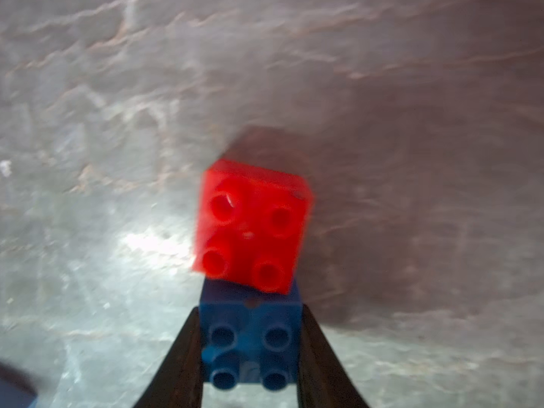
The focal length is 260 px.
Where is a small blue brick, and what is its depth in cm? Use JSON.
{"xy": [249, 320], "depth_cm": 7.8}
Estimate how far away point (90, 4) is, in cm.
8.5
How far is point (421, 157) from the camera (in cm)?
8.5
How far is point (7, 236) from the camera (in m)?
0.11
